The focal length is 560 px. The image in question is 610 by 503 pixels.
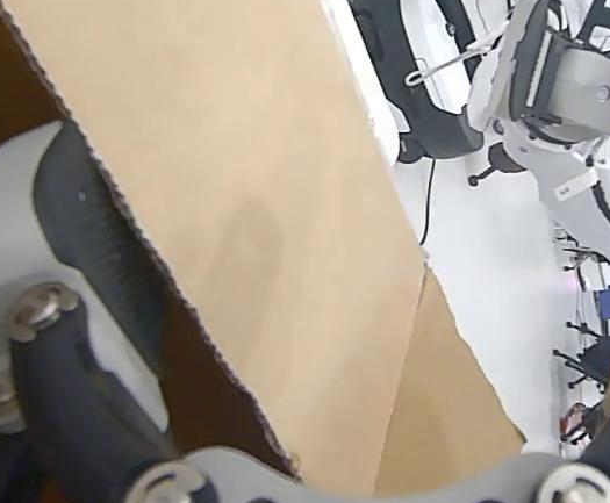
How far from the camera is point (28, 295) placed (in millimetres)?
86

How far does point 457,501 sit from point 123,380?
49 mm

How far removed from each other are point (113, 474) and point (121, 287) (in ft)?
0.114

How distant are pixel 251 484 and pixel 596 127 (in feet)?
0.901

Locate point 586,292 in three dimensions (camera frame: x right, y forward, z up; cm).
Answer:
(238.4, 462.4, -37.2)

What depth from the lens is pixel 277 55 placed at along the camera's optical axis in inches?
6.20

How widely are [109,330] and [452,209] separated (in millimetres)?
2729

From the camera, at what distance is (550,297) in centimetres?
407.0

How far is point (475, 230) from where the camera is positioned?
295.2cm

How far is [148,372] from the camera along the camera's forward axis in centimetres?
9.6

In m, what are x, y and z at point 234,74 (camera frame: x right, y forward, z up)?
(-0.018, 0.139, 0.045)

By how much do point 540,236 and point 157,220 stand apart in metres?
4.326

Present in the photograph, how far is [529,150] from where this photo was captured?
36.2 cm

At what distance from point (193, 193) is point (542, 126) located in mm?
278

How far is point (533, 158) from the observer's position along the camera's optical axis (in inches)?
14.49

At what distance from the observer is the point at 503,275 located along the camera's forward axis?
3.260 meters

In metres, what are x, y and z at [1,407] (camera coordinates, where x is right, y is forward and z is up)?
(-0.043, 0.089, -0.022)

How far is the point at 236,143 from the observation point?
0.137 meters
